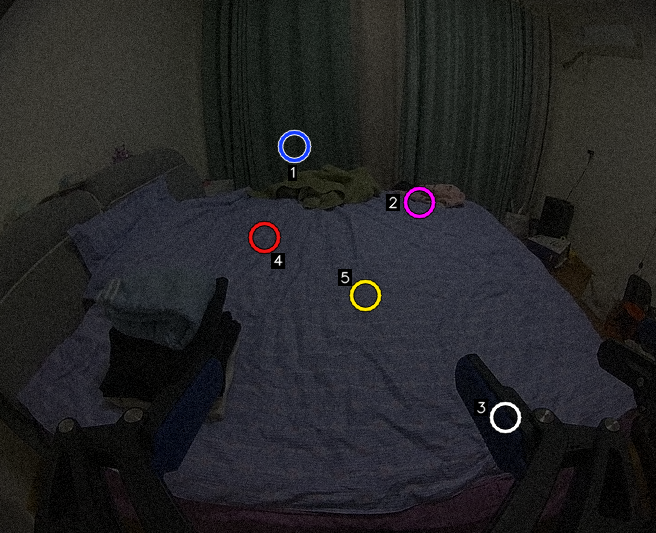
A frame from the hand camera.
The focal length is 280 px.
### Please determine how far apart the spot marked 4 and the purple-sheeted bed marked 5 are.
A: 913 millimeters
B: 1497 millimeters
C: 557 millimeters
C

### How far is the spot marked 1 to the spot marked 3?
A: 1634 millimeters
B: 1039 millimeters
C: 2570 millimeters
C

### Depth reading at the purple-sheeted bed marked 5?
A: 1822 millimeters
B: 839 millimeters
B

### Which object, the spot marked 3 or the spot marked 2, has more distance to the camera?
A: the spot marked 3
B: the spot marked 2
B

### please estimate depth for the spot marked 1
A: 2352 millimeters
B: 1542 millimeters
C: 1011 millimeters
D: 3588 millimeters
A

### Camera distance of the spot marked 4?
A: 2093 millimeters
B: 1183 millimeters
B

